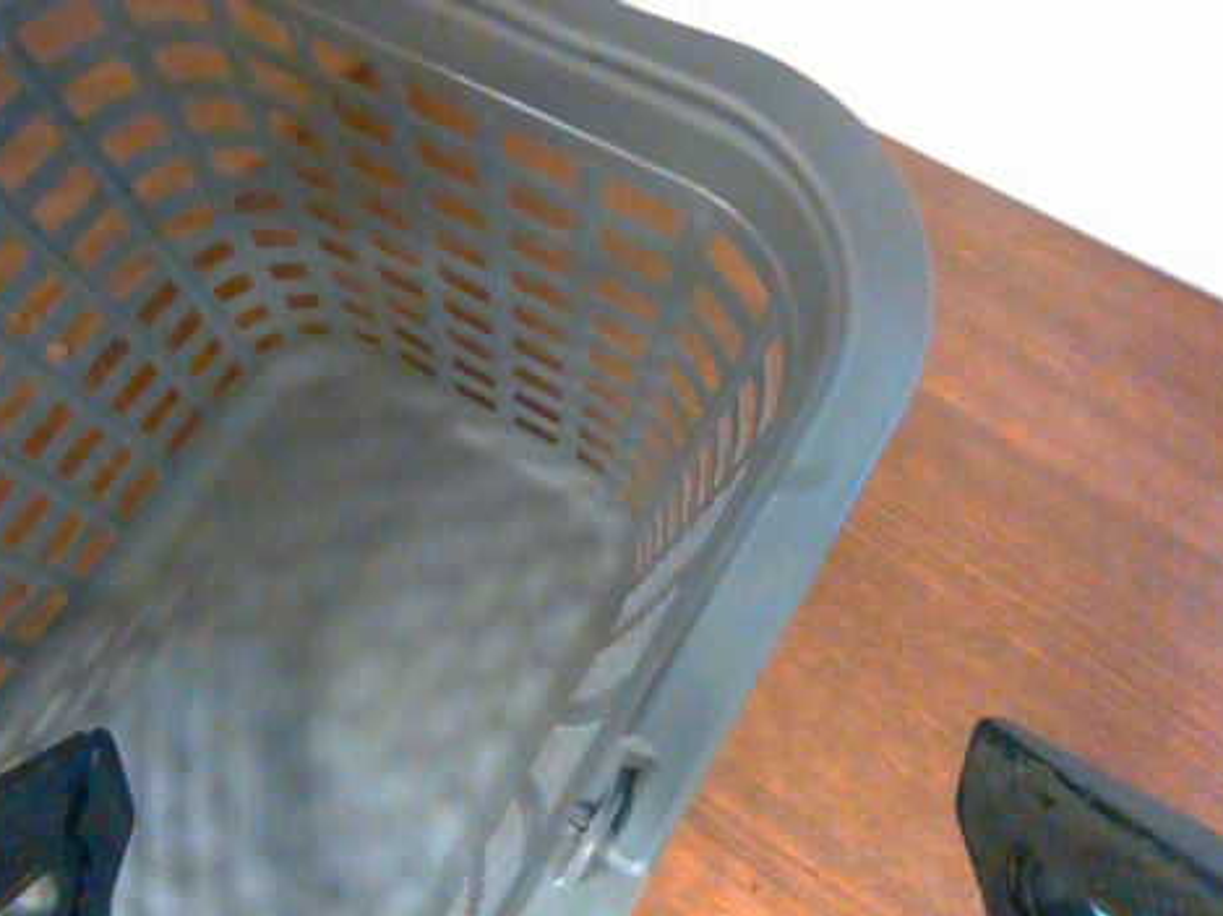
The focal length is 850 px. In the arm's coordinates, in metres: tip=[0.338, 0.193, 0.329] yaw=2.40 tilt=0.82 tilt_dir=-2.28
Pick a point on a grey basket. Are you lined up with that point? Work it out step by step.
Grey basket: pixel (74, 199)
Spot straight below the gripper: (558, 782)
Offset right in the picture ≈ -0.196 m
Offset up in the picture ≈ 0.217 m
Picture right, in the arm's axes = (cos(yaw), sin(yaw)) = (cos(2.40), sin(2.40)) = (-0.737, 0.675)
Picture up, in the arm's axes = (-sin(yaw), cos(yaw)) = (-0.675, -0.737)
Move = offset right × picture right + offset up × picture up = -0.196 × (-0.737, 0.675) + 0.217 × (-0.675, -0.737) = (-0.002, -0.292) m
New position = tip + move = (0.338, 0.193) + (-0.002, -0.292) = (0.336, -0.099) m
Length of the move = √((-0.002)² + (-0.292)²) = 0.292 m
Lined up (within 0.02 m)? 0.292 ≥ 0.02, so no
